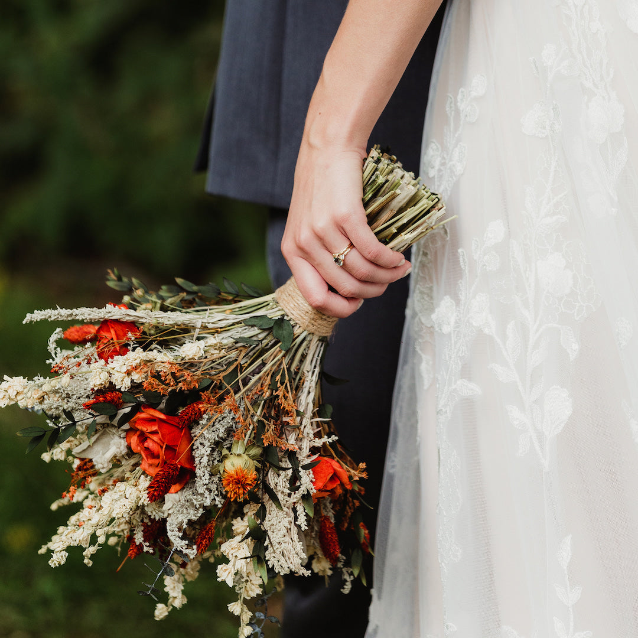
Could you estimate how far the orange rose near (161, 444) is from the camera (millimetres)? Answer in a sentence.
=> The depth is 661 mm.
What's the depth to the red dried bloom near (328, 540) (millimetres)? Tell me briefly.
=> Roughly 718 mm from the viewpoint.
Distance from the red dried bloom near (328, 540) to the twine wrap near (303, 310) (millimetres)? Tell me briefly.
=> Somewhere around 178 mm.
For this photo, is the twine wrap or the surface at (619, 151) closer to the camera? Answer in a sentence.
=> The surface at (619, 151) is closer to the camera.
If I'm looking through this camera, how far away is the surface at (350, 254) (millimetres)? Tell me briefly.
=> 683 mm or so.
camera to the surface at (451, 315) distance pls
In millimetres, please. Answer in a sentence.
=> It's 695 mm away.
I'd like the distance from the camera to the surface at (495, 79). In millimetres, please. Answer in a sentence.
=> It's roughly 673 mm from the lens.
